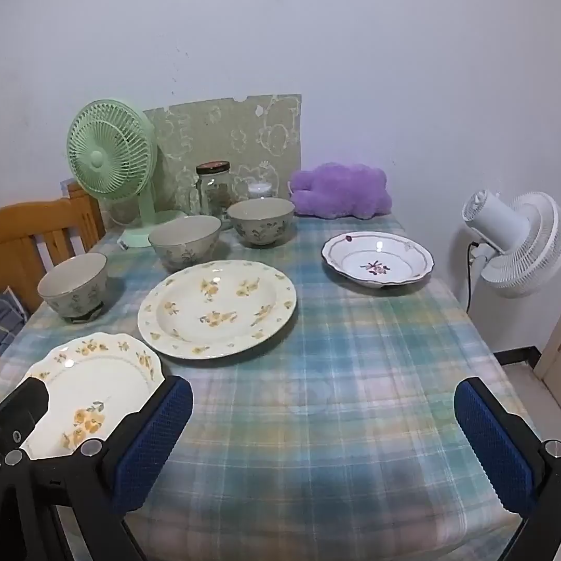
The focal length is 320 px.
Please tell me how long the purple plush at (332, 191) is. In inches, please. 8.5
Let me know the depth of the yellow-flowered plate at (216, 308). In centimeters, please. 41.5
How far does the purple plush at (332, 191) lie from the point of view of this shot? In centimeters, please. 67.4
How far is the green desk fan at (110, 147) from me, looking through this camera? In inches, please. 17.2
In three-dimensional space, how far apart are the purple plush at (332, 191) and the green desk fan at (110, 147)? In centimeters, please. 46.5
